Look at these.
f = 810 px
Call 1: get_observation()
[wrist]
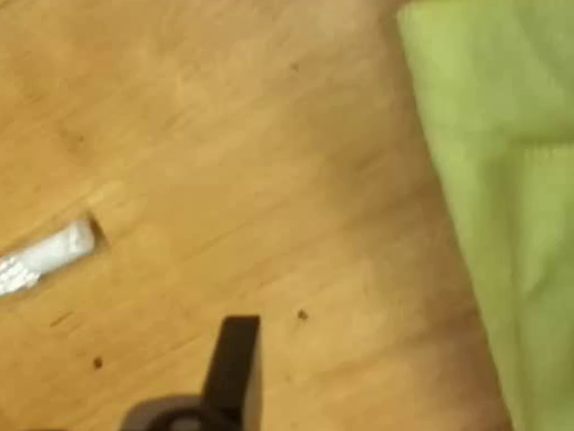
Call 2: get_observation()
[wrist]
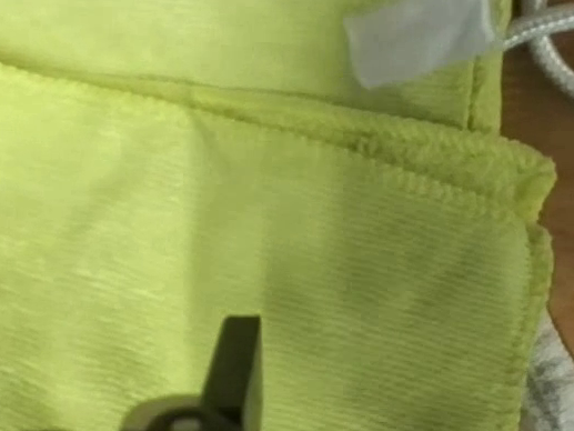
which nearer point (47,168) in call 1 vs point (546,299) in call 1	point (546,299) in call 1
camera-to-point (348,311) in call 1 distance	32 cm
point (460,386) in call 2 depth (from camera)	18 cm
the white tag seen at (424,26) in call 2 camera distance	18 cm
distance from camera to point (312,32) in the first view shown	30 cm
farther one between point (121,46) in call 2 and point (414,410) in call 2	point (121,46) in call 2
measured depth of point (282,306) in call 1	33 cm
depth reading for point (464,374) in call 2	18 cm
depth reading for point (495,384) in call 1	31 cm
